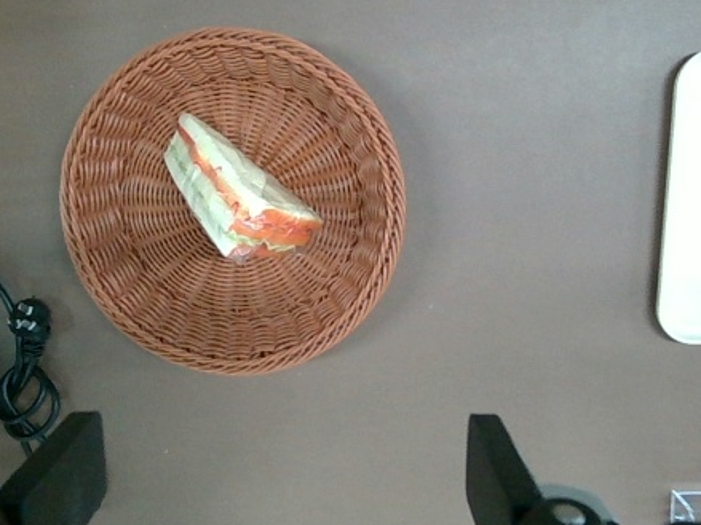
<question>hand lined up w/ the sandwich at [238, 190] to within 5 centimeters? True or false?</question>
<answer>False</answer>
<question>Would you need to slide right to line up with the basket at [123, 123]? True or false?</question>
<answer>False</answer>
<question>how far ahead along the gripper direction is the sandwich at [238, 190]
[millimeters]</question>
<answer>301 millimeters in the pointing direction.</answer>
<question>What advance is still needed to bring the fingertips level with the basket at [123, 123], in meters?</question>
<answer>Approximately 0.391 meters.</answer>
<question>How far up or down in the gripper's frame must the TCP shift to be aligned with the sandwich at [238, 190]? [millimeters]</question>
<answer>It's 29 millimeters up in the gripper's frame.</answer>
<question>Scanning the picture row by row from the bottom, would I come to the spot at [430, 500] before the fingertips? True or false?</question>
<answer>True.</answer>
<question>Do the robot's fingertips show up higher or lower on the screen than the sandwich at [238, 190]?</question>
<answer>The robot's fingertips are lower in the image.</answer>
